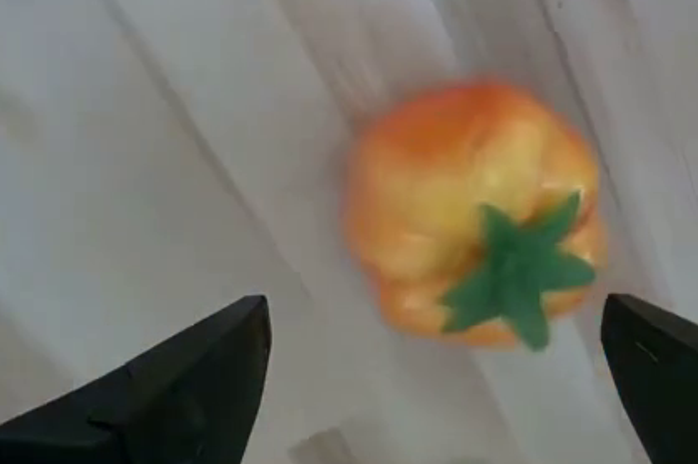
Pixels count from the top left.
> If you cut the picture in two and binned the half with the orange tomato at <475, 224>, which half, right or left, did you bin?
right
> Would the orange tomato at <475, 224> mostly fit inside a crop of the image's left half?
no
